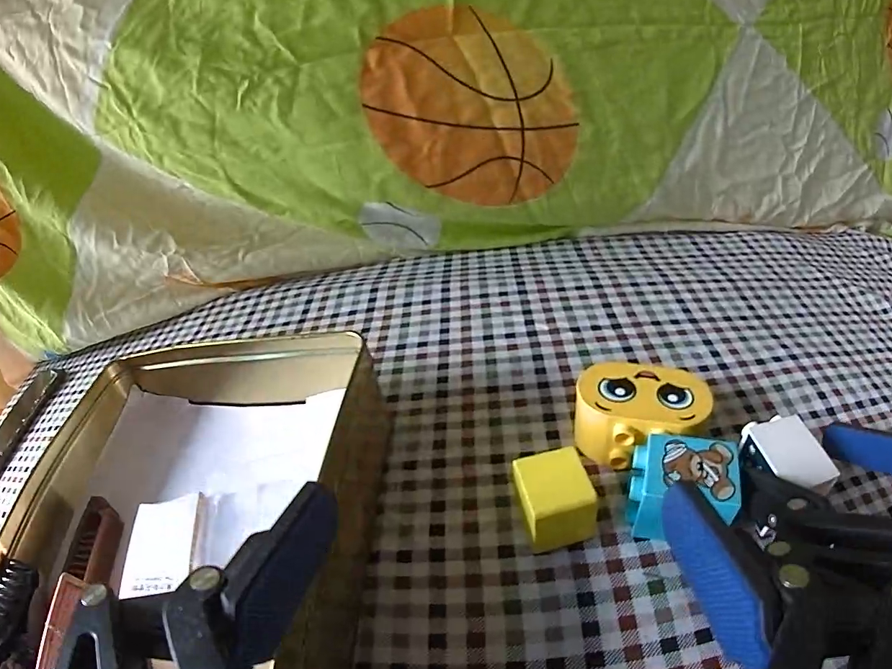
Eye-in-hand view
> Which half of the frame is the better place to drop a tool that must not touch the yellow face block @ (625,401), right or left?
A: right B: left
B
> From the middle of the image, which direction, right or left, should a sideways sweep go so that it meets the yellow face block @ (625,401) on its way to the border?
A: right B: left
A
